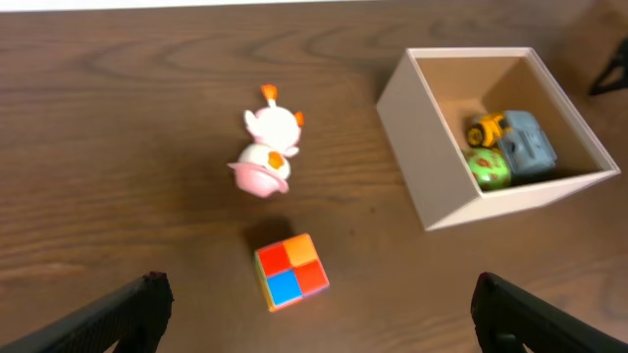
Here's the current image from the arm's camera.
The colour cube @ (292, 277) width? 5.3cm
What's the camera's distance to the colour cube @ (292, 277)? 27.0cm
